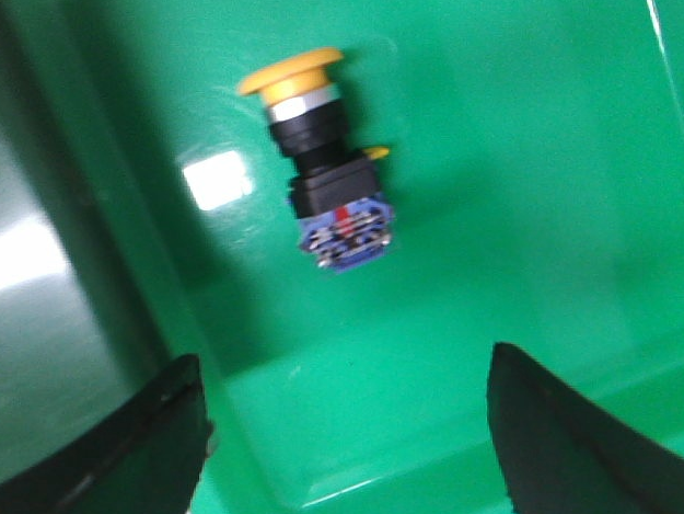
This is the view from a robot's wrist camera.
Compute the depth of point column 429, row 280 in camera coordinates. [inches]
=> about 9.4 inches
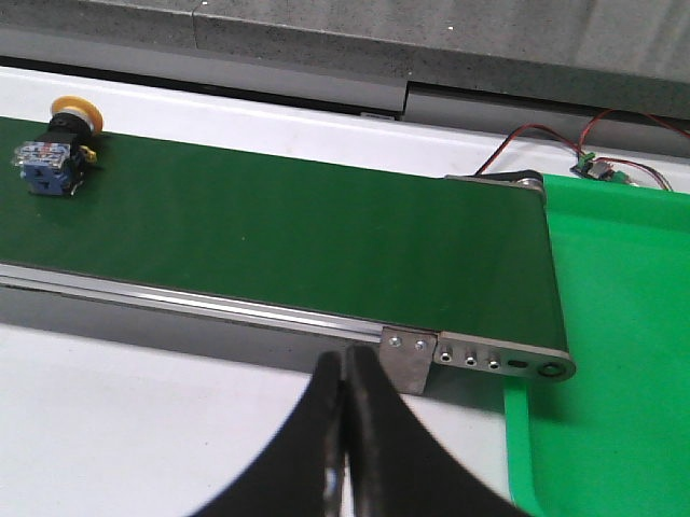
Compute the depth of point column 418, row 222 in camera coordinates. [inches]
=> about 14.9 inches
